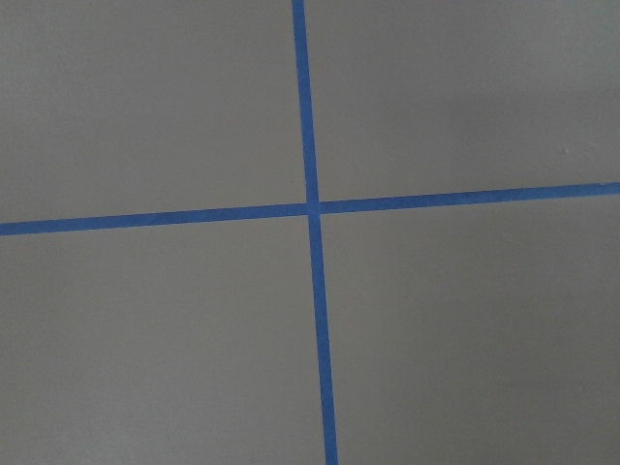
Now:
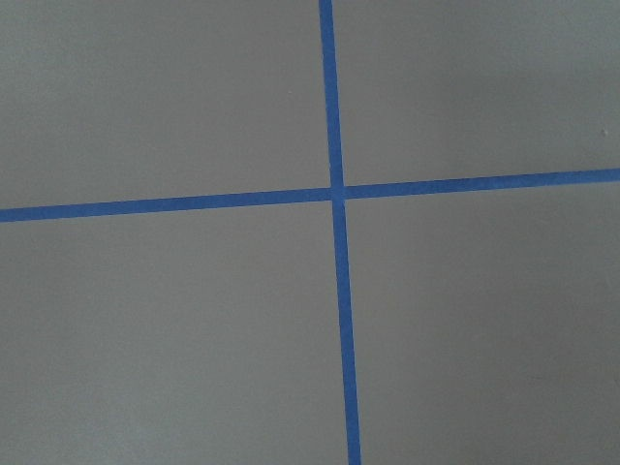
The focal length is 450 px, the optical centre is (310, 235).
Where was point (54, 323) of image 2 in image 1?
[44, 332]
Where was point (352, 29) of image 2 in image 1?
[326, 55]
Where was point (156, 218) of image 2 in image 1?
[141, 232]
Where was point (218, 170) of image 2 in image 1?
[200, 187]
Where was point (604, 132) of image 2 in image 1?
[565, 150]
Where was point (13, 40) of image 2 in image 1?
[8, 65]
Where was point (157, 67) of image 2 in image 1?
[143, 90]
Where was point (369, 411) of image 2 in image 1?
[345, 417]
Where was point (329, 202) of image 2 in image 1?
[306, 217]
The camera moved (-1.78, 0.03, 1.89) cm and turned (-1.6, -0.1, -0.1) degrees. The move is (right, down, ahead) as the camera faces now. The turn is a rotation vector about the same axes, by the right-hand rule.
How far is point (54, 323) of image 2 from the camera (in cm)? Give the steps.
In image 1: (44, 332)
Lens distortion: small
Corrected for the turn = (44, 332) rotated by (1.6, 0.1, 0.1) degrees = (46, 318)
Disparity in x = 46 - 54 = -8 px, too small to triangulate
Depth by eye ≈ 35.2 cm
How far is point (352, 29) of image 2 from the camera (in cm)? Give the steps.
In image 1: (326, 55)
Lens distortion: small
Corrected for the turn = (326, 55) rotated by (1.6, 0.1, 0.1) degrees = (327, 40)
Disparity in x = 327 - 352 = -25 px
Pixels from centre = 327 - 310 = 17 px
Depth = (focal length * move right - pixels from centre * move ahead) / disparity = (450 * (-1.78) - 17 * 1.89) / (-25) = (-801 - 32.13) / (-25) = -833.13 / (-25) = 33.3 cm
